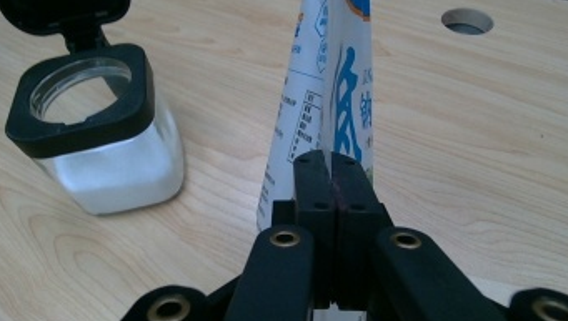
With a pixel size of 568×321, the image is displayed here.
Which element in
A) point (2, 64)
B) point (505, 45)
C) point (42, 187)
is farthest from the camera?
point (2, 64)

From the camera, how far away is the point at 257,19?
1.284 ft

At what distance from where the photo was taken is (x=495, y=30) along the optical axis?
345 millimetres

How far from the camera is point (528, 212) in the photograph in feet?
0.733

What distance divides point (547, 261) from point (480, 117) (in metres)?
0.119

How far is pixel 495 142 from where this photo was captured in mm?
260

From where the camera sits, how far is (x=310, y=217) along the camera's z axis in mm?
79

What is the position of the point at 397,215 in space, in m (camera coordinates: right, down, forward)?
(0.073, 0.035, 0.229)

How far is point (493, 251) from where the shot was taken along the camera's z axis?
209 millimetres

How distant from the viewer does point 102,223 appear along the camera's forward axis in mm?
244

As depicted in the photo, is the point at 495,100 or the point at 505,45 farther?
the point at 505,45

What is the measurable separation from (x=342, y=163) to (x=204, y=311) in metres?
0.061

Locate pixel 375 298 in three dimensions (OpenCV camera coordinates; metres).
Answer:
(0.019, 0.029, 0.075)

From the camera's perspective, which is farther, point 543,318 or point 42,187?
point 42,187

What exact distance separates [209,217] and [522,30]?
33.7cm

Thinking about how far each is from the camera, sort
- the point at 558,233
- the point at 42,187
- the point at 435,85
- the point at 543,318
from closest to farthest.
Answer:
the point at 543,318, the point at 558,233, the point at 42,187, the point at 435,85

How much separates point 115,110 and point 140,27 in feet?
0.815

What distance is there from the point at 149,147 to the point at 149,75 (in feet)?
0.139

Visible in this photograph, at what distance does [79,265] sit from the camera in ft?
0.742

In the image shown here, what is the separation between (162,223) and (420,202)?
17.1 centimetres

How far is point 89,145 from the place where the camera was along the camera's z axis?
194 millimetres

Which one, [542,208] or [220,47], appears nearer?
[542,208]

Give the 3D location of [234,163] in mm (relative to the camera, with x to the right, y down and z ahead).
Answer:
(-36, 3, 268)
